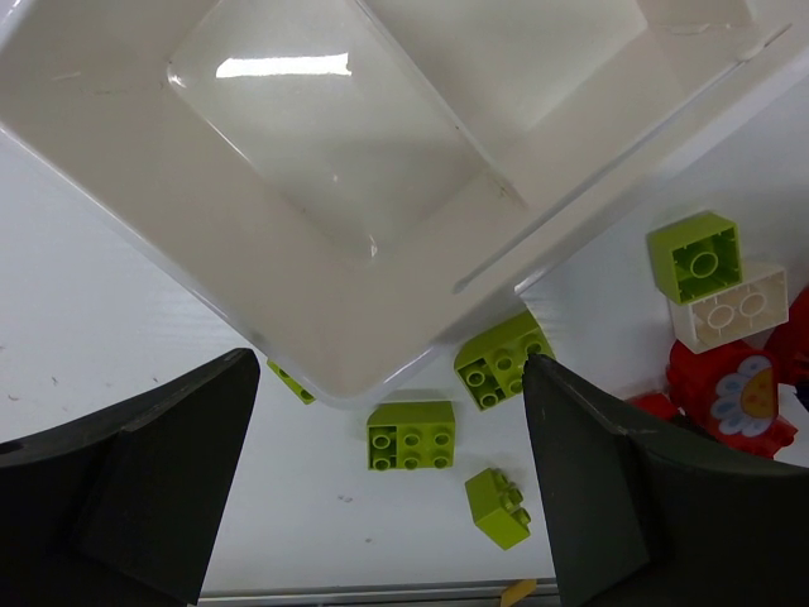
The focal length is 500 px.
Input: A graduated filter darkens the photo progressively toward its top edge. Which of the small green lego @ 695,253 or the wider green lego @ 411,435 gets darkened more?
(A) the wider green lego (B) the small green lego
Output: B
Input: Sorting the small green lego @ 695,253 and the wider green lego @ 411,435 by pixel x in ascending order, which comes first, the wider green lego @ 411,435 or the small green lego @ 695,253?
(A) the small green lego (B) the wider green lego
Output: B
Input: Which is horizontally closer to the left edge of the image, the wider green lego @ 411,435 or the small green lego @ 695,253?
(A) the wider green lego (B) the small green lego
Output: A
